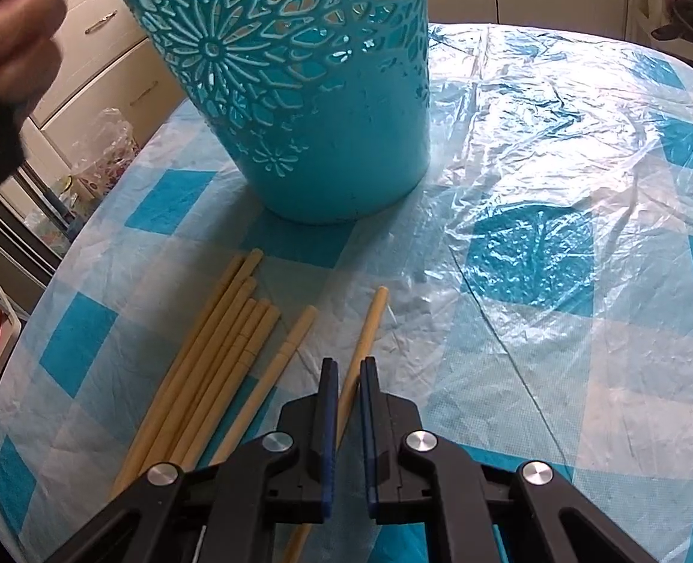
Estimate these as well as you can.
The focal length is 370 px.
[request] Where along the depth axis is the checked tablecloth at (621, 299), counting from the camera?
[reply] about 12.5cm
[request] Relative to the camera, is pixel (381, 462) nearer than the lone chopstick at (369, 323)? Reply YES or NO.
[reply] YES
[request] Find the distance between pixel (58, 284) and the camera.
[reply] about 22.3cm
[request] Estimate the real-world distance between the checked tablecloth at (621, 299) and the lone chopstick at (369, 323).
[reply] about 11.0cm
